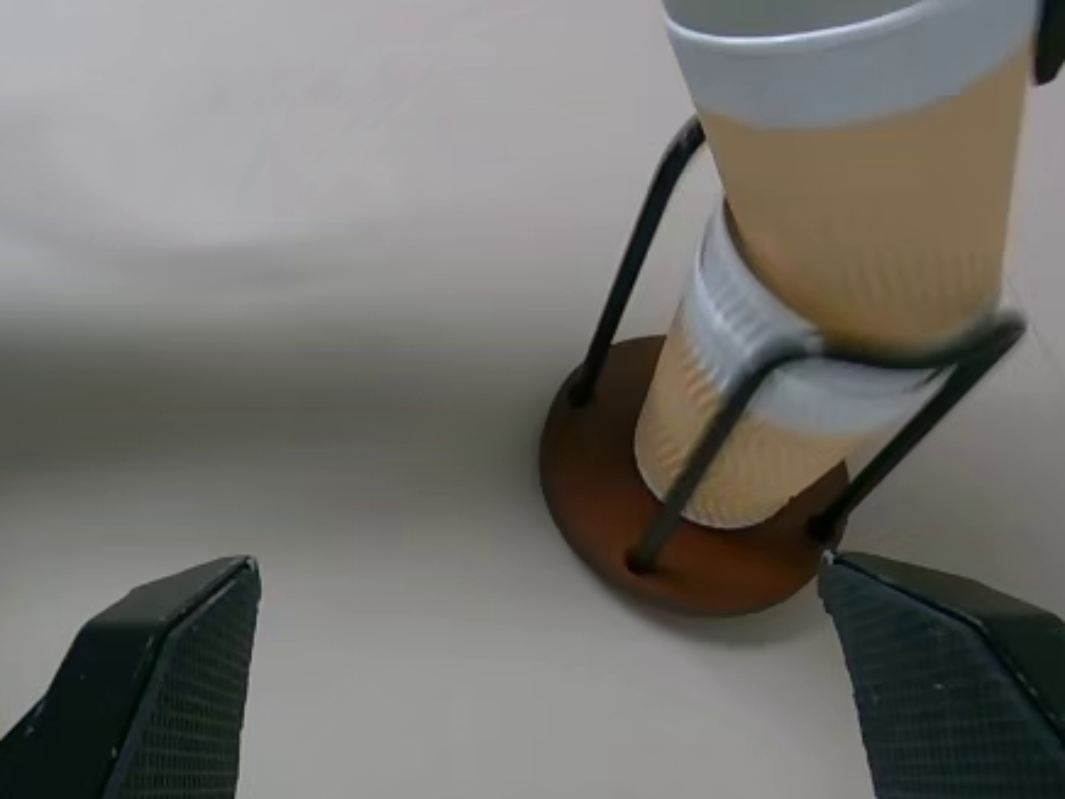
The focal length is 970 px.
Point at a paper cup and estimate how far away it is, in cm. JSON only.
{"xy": [856, 89], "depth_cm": 16.8}
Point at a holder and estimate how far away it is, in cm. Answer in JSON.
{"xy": [682, 565], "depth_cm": 30.9}
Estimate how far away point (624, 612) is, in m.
0.31
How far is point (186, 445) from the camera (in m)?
0.32
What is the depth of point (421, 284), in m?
0.35
